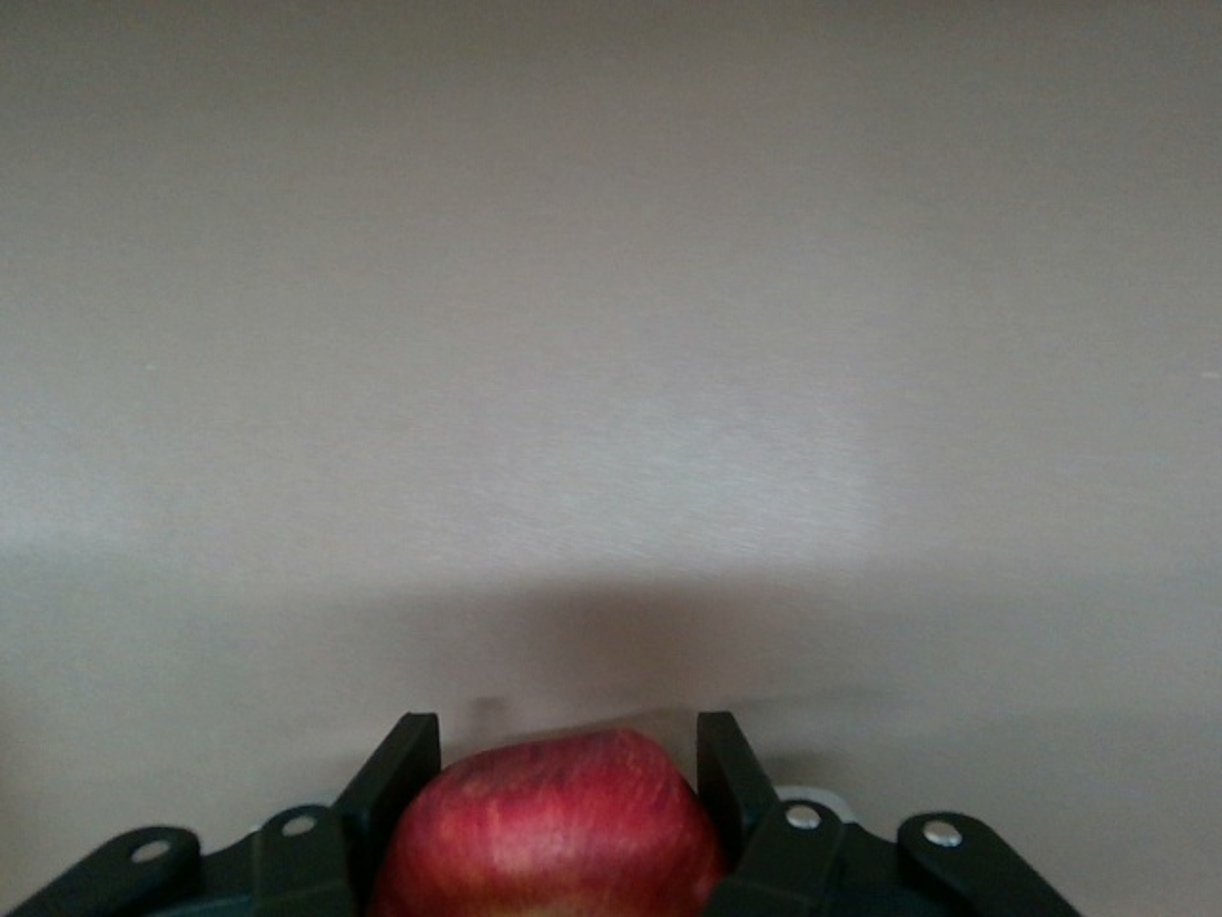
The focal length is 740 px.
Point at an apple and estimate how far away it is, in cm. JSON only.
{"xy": [547, 830], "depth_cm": 11.8}
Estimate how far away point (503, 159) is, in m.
0.20
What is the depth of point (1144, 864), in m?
0.17
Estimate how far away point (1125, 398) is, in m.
0.18
